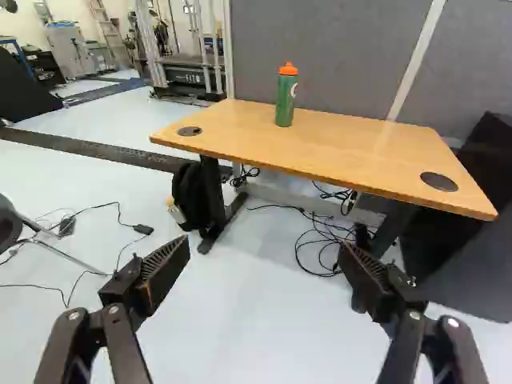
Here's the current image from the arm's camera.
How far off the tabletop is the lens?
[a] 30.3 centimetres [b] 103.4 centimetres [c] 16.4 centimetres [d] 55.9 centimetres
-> a
